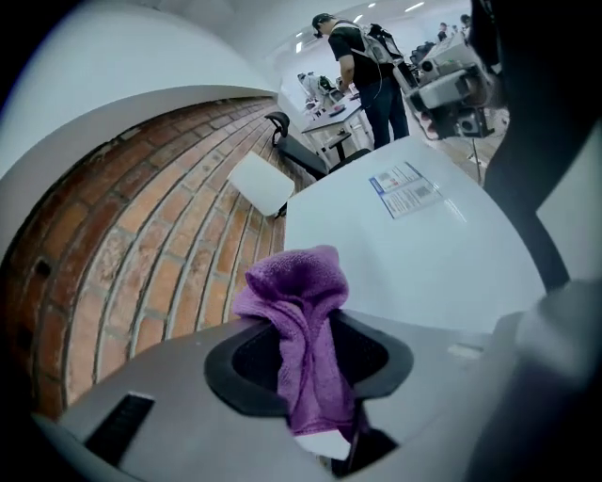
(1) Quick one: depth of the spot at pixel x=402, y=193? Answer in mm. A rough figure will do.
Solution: Roughly 159 millimeters.
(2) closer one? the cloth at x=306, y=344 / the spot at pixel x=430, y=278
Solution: The cloth at x=306, y=344.
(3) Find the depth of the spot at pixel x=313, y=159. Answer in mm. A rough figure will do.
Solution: Roughly 1028 millimeters.
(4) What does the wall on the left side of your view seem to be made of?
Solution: Bricks and mortar
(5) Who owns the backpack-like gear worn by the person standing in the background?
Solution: Can't tell from the photo
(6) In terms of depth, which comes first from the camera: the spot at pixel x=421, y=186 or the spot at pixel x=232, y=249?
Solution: The spot at pixel x=421, y=186.
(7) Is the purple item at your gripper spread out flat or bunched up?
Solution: It is bunched up and draped between the gripper's jaws.
